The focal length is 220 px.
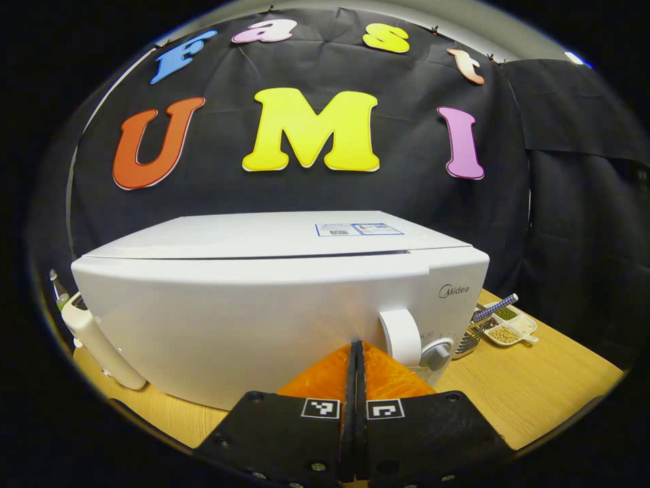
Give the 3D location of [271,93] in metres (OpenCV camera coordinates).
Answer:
(-0.169, -0.450, 0.436)

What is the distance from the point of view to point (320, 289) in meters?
0.123

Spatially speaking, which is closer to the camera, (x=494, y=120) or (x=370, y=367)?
(x=370, y=367)

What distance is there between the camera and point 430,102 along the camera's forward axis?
49.7 centimetres

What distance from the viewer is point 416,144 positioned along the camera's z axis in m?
0.522

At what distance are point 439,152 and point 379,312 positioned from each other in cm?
61.6

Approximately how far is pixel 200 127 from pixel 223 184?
0.669ft

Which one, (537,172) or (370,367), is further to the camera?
(537,172)

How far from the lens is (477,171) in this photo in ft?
1.759

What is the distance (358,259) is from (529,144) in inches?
38.26

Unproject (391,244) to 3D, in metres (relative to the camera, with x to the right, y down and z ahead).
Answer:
(0.053, 0.000, 0.165)

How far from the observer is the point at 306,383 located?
0.089 m

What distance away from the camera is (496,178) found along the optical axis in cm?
54.9

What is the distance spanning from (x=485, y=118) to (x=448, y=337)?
0.835m

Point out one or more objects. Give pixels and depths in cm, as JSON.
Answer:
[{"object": "handle", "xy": [399, 337], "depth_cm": 11.5}]

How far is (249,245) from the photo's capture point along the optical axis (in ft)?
0.537

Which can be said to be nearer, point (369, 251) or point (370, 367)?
point (370, 367)

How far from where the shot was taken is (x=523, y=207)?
1.880 ft
